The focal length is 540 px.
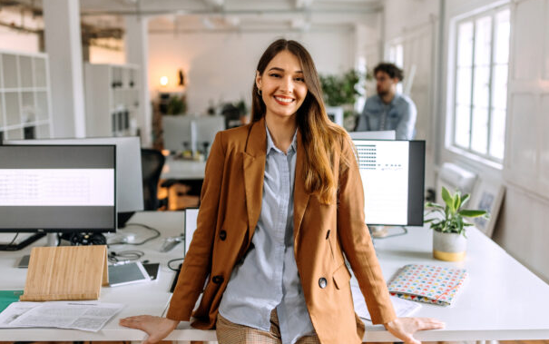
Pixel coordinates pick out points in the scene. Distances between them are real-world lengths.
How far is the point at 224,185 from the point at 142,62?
9.68 metres

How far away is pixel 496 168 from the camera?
4.76 m

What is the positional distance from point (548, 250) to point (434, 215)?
1292 millimetres

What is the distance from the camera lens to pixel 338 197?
1.54 m

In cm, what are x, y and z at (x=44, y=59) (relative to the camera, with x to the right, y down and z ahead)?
(-296, -145, 699)

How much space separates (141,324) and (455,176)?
4341 millimetres

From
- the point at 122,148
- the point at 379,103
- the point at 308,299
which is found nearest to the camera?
the point at 308,299

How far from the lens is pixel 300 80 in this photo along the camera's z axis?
4.92 ft

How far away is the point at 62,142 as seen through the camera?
7.97 feet

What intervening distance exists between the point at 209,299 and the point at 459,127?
16.8 ft

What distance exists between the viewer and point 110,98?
891 cm

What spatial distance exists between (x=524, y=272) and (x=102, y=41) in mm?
10777

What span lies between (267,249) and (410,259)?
94cm

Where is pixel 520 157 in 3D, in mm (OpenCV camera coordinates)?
(1893, -112, 4184)

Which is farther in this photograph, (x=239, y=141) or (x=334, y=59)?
(x=334, y=59)

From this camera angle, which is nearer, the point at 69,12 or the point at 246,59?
the point at 69,12

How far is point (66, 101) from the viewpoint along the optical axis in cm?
702

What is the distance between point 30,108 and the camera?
21.6ft

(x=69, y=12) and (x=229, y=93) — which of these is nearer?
(x=69, y=12)

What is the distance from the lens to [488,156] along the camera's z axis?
5.15 m

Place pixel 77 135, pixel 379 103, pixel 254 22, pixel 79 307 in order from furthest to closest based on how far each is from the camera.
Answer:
pixel 254 22 > pixel 77 135 > pixel 379 103 > pixel 79 307

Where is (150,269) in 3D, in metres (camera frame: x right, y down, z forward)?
(-0.48, 0.38, 2.11)

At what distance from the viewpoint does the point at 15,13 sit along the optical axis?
314 inches
